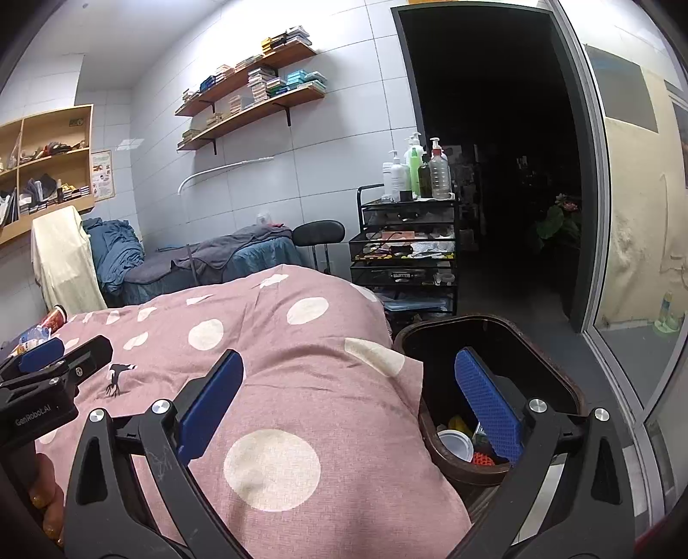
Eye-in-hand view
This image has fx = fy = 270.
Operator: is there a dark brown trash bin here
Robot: yes
